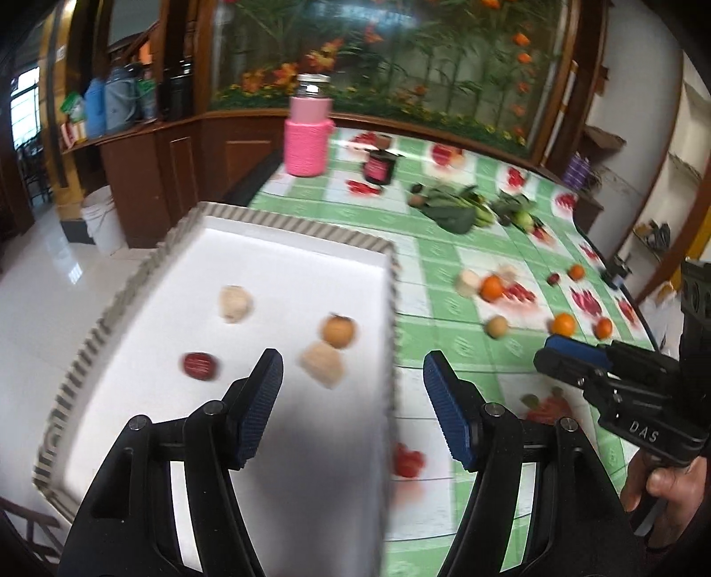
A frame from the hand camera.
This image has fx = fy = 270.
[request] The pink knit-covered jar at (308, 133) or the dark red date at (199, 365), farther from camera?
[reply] the pink knit-covered jar
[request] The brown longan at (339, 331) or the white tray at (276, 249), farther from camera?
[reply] the white tray
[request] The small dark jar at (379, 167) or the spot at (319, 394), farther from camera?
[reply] the small dark jar at (379, 167)
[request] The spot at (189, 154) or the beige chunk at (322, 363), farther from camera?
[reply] the spot at (189, 154)
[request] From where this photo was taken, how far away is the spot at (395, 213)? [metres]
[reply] 0.407 metres
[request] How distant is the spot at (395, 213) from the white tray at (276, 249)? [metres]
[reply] 0.204 metres
